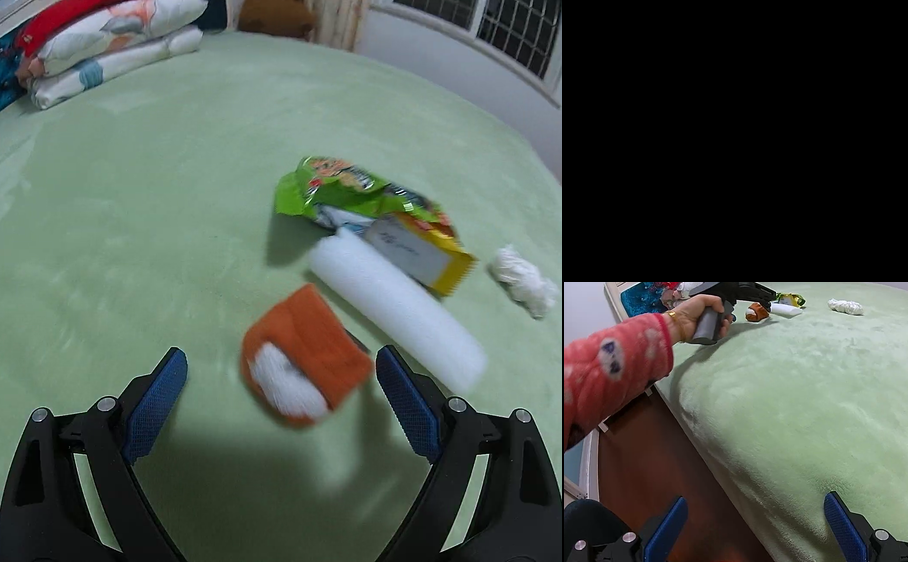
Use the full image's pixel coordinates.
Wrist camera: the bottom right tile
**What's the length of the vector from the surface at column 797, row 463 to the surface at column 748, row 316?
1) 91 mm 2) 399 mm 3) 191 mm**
2

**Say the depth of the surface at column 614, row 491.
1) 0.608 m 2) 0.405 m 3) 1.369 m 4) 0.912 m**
4

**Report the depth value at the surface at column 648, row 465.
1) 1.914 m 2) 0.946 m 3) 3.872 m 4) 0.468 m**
2

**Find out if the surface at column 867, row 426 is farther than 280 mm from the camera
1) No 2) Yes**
1

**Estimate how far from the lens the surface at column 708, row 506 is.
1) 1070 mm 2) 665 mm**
2

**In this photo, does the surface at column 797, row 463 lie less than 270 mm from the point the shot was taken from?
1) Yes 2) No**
1

